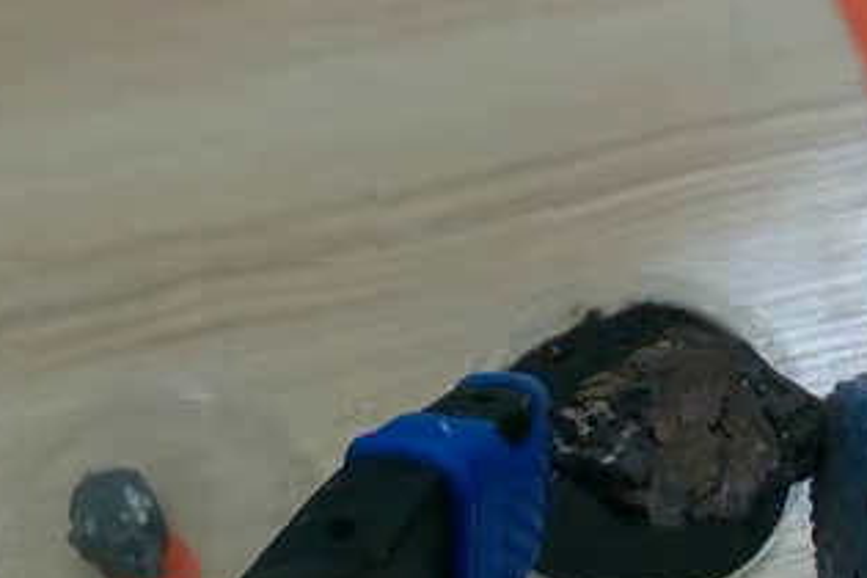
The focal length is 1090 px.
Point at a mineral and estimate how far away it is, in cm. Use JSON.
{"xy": [678, 425], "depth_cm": 14.2}
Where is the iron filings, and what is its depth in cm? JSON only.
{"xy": [623, 554], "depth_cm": 27.4}
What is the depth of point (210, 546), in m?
0.28
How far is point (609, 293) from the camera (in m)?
0.31
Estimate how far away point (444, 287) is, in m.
0.31
